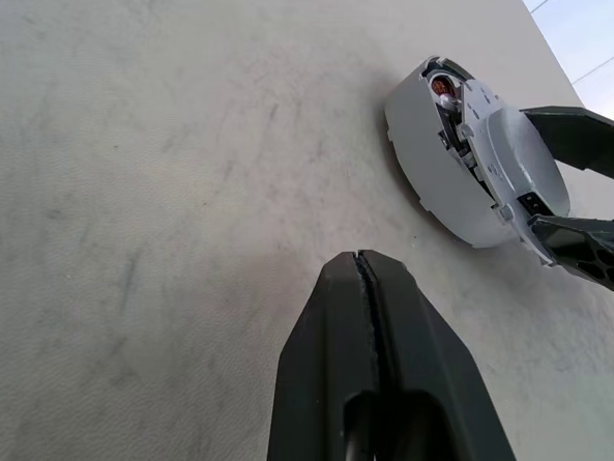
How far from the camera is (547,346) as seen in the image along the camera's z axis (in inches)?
7.93

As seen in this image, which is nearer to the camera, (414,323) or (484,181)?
(414,323)

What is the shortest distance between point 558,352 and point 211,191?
19.3cm

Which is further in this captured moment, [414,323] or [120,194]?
[120,194]

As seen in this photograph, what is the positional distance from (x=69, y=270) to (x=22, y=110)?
4.4cm

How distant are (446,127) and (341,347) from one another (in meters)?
0.136

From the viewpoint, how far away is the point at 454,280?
181 millimetres

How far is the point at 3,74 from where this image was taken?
0.103 metres

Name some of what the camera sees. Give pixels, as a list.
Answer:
- motor housing (428, 174)

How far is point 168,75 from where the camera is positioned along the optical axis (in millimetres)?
134

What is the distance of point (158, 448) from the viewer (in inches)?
3.51

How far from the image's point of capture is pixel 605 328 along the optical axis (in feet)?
0.836

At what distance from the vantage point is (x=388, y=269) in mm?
80

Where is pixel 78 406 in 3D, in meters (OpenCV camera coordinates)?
(-0.048, 0.037, 0.085)

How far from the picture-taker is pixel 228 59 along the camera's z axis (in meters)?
0.154

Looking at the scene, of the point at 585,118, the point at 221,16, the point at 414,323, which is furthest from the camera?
the point at 585,118

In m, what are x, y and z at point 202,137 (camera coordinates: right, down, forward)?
(-0.034, -0.030, 0.132)

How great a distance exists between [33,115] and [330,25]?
5.99 inches
